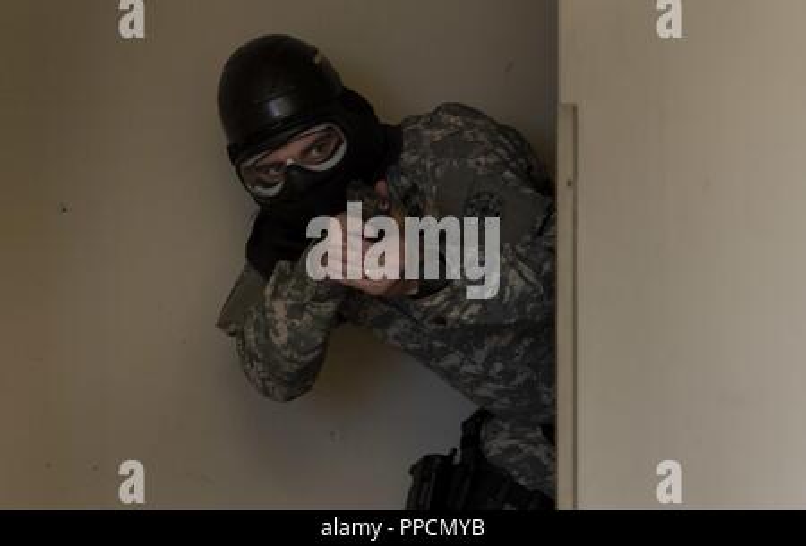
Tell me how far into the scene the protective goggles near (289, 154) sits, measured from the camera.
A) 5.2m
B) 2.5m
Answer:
B) 2.5m
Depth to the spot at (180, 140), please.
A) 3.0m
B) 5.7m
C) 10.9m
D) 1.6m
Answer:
A) 3.0m
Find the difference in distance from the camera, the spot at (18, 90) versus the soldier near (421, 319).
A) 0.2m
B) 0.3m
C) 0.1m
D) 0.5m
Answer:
D) 0.5m
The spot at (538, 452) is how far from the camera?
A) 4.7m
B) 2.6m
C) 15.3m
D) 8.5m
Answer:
B) 2.6m
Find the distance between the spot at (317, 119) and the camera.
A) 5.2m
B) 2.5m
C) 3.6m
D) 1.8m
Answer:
B) 2.5m
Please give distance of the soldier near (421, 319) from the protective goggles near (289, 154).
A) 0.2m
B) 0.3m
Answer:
B) 0.3m
